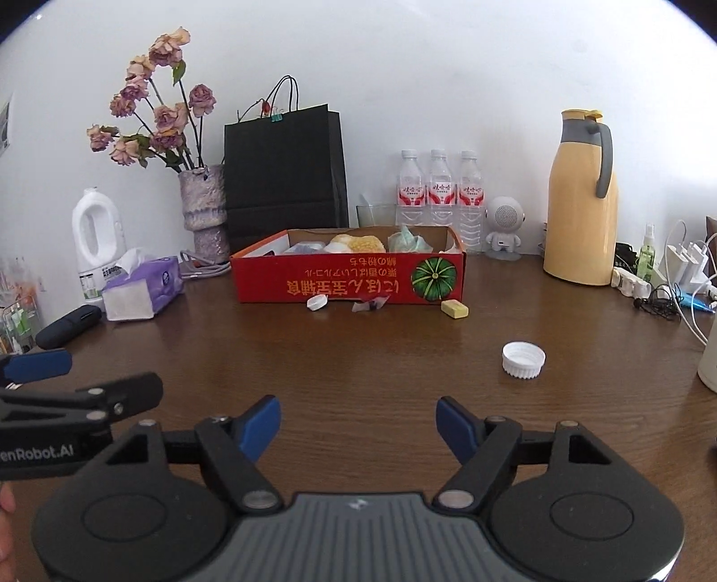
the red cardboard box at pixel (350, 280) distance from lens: 0.435 meters.
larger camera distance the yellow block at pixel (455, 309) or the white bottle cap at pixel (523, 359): The yellow block.
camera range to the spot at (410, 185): 0.638 meters.
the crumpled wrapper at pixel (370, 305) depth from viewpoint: 0.424 meters.
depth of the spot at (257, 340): 0.366 meters.
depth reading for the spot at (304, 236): 0.644 meters.
